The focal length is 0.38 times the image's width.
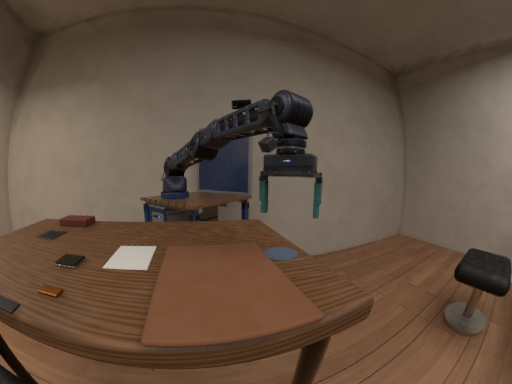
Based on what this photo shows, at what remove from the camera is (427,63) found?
187.3 cm

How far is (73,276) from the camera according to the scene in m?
0.216

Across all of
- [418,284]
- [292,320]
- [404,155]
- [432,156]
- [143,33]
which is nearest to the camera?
[292,320]

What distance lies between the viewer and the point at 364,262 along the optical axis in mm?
1986

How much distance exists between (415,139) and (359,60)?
1.684m

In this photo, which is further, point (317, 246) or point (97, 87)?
point (317, 246)

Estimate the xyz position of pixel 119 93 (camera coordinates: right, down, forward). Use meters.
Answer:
(-1.399, -1.009, 1.457)

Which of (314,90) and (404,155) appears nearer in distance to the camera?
(314,90)

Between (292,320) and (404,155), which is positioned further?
(404,155)

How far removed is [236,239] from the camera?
1.729 feet

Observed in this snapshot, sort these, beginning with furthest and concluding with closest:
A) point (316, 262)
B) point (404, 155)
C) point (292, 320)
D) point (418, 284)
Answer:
1. point (404, 155)
2. point (418, 284)
3. point (316, 262)
4. point (292, 320)

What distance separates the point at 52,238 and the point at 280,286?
2.084 feet

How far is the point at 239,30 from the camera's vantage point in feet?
5.746

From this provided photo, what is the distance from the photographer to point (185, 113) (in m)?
1.705

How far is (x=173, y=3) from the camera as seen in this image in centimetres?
138.7

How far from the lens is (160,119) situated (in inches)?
64.40

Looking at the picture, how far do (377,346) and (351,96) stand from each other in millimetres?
2857

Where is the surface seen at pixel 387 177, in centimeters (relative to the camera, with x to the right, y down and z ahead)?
(215.5, -23.8, 266.3)

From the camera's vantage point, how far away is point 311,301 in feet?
0.760

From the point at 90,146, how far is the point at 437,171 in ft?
15.433

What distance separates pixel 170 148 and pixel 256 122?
59.76 inches

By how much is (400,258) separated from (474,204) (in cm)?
152.4

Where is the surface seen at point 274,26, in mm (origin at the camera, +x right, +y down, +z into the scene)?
(241, -2160, 1870)
